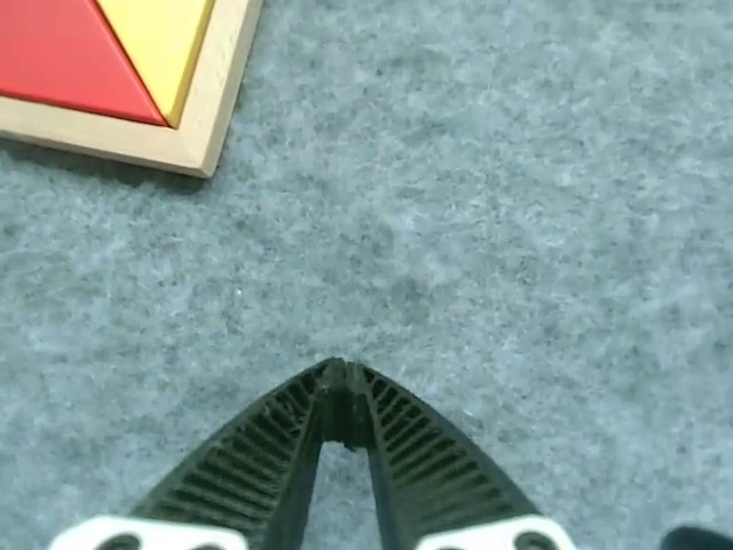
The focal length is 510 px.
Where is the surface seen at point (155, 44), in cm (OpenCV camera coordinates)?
(-6.2, -6.4, 14.3)

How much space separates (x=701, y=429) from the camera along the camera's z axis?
0.128 m

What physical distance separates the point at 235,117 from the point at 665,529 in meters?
0.156

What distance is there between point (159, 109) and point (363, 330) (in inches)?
3.21

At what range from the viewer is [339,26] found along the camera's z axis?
0.494ft

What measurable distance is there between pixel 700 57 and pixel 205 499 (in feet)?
0.530

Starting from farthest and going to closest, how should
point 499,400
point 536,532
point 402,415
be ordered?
point 499,400
point 402,415
point 536,532

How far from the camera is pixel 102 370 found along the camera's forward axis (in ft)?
0.457

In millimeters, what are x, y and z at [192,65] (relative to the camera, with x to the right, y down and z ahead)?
(-51, -58, 142)

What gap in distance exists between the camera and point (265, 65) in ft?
0.493

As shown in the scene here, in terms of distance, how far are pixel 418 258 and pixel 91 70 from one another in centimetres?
10.5

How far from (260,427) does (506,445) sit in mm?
64

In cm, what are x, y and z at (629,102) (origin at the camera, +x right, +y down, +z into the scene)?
(6.8, -4.7, 14.2)

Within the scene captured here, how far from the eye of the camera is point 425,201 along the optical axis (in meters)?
0.141

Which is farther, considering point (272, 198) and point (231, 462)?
point (272, 198)

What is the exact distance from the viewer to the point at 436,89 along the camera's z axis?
0.477ft

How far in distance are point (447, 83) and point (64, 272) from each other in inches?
4.69

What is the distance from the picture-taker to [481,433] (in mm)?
131

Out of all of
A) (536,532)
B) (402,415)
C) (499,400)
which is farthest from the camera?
(499,400)

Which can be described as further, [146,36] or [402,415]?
[146,36]

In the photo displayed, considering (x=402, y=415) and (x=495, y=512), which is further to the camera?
(x=402, y=415)

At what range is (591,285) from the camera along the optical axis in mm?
135

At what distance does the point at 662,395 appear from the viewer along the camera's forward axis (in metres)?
0.130
